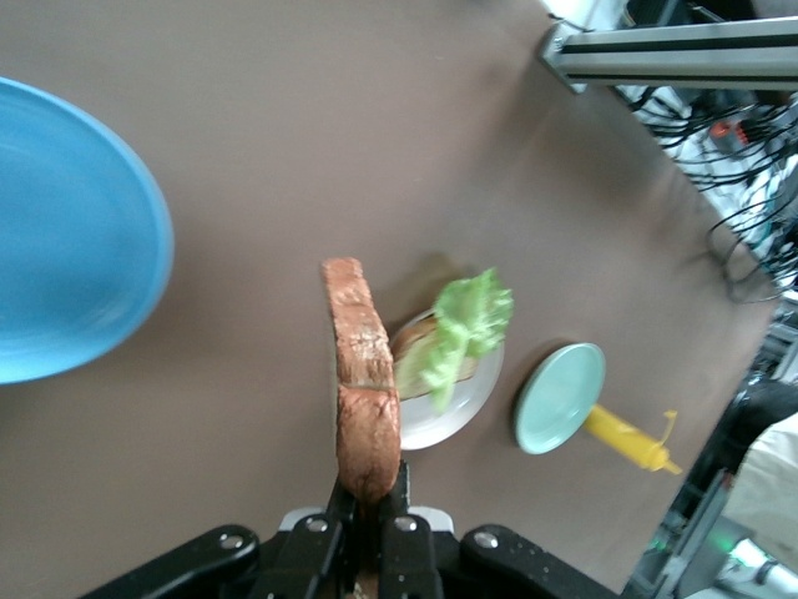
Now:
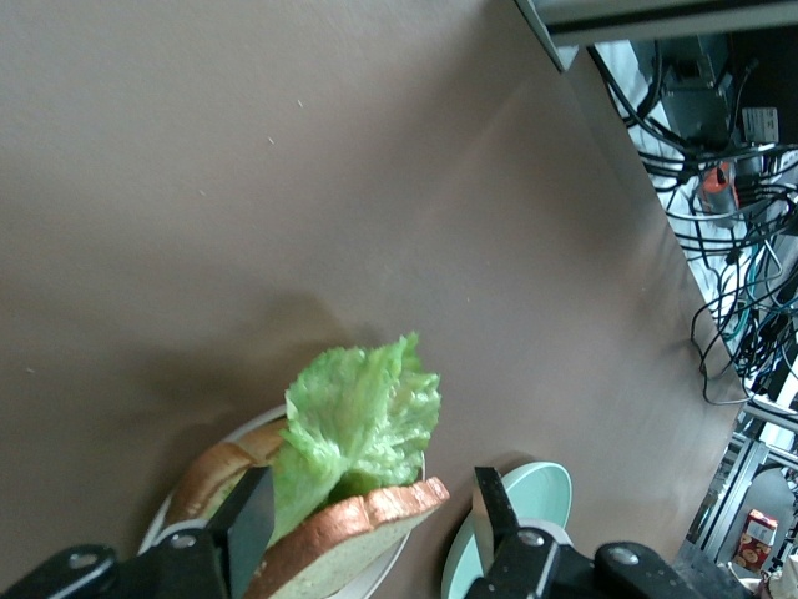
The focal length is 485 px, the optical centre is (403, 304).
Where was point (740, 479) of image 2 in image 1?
[788, 369]
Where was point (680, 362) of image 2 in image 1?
[700, 270]
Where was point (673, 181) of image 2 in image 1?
[678, 138]
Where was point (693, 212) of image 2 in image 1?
[704, 153]
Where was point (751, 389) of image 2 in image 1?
[786, 288]
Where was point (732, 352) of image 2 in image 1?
[760, 258]
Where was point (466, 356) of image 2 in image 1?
[525, 277]
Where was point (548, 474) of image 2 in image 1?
[585, 351]
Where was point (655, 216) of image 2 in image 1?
[663, 166]
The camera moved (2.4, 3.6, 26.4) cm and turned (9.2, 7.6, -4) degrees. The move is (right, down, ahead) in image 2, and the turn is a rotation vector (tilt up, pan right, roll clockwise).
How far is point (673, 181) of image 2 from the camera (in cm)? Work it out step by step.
Same point in image 1: (678, 138)
Lens distortion: small
Corrected for the turn = (678, 138) rotated by (-9.2, -7.6, 4) degrees = (598, 244)
Shift in x = 598 - 673 = -75 px
Pixels from centre = 598 - 403 = 195 px
Depth = (focal length · move right - pixels from centre · move ahead) / shift = (485 · 2.4 - 195 · 26.4) / (-75) = (1164 - 5148) / (-75) = -3984 / (-75) = 53.1 cm
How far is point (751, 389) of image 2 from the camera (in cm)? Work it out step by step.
Same point in image 1: (786, 288)
Lens distortion: small
Corrected for the turn = (786, 288) rotated by (-9.2, -7.6, 4) degrees = (692, 387)
Shift in x = 692 - 751 = -59 px
Pixels from centre = 692 - 403 = 289 px
Depth = (focal length · move right - pixels from centre · move ahead) / shift = (485 · 2.4 - 289 · 26.4) / (-59) = (1164 - 7629.6) / (-59) = -6465.6 / (-59) = 109.6 cm
